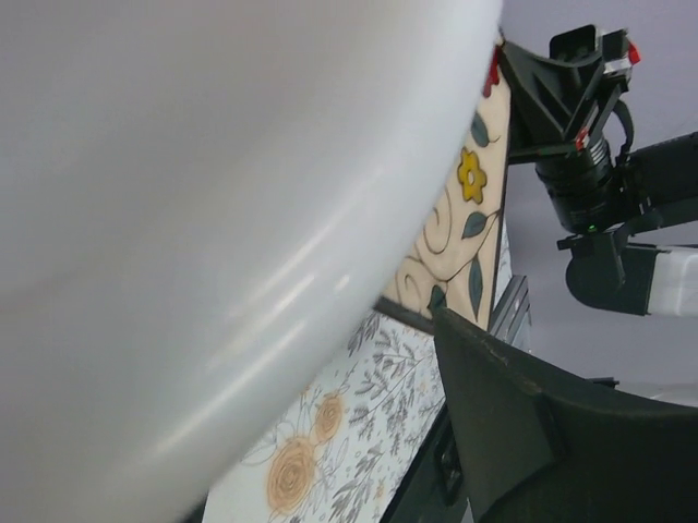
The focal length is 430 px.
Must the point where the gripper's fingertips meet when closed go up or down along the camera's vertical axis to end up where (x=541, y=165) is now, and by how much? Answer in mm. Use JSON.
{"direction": "up", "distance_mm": 104}

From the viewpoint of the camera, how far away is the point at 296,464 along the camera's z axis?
0.24 metres

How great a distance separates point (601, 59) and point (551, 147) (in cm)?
9.3

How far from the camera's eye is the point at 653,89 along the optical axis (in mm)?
498

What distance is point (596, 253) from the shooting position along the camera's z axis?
0.37 m

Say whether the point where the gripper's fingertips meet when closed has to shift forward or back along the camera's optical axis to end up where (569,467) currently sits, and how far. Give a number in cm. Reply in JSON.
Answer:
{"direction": "back", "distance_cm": 8.8}

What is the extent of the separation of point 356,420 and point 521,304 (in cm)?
47.0

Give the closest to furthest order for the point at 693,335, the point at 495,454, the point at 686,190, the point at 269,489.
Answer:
1. the point at 495,454
2. the point at 269,489
3. the point at 686,190
4. the point at 693,335

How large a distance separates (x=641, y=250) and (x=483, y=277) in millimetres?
201

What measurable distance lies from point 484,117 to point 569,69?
0.11 m

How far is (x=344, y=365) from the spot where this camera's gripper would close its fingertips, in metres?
0.14

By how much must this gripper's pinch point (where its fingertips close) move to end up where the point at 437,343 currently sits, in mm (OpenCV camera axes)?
(34, 8, -5)

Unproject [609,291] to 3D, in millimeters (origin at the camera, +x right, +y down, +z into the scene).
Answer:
(236, 23, 373)

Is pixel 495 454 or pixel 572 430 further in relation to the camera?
pixel 495 454

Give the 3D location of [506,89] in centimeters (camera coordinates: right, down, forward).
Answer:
(11.6, -12.2, 29.6)

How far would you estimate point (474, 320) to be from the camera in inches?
9.65

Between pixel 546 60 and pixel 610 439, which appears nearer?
pixel 610 439

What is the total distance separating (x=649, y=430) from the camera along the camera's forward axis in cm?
4.6

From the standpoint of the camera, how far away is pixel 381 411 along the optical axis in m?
0.32

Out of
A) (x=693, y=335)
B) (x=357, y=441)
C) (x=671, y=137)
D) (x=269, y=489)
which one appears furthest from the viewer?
(x=693, y=335)

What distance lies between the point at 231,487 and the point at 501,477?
0.16 metres

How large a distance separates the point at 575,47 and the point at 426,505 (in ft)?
1.42

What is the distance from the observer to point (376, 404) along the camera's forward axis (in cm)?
31.8

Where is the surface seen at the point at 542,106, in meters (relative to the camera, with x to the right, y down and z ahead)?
(0.144, -0.113, 0.301)

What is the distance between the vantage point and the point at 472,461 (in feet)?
0.35

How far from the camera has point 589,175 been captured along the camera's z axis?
355 mm

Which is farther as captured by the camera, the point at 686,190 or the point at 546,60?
the point at 686,190
